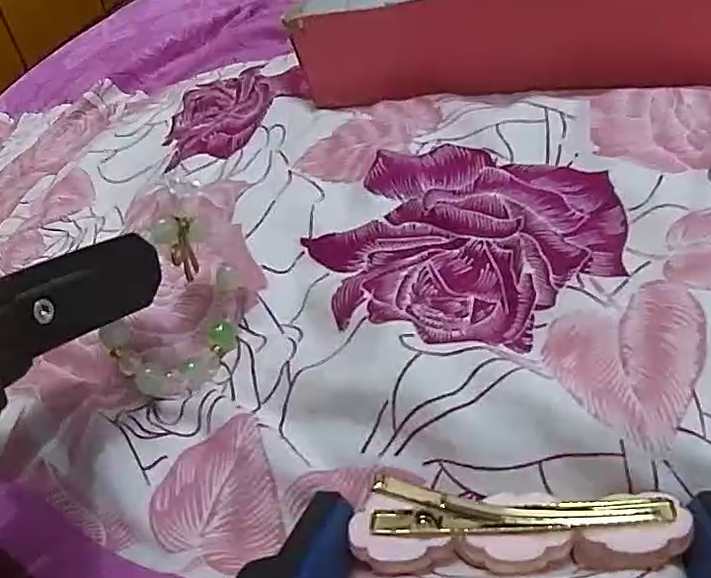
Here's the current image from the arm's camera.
Compute the depth of the pink scalloped hair clip at (514, 544) in camera coordinates. Tell me briefly. -> I'd estimate 9.1 centimetres.
Which object, the point at (507, 493) or the point at (128, 371), has more distance to the camera? Tell me briefly. -> The more distant is the point at (128, 371).
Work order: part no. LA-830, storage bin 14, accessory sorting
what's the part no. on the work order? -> Part no. LA-830
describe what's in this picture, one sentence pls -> A gripper holds a pink scalloped hair clip with a gold metal clasp over a rose-patterned cloth, with a beaded bracelet on the left and a pinkish-red box at the back.
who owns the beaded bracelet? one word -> Unknown
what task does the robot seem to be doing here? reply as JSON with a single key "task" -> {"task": "holding a hair clip above a floral cloth, likely picking it up or placing it"}
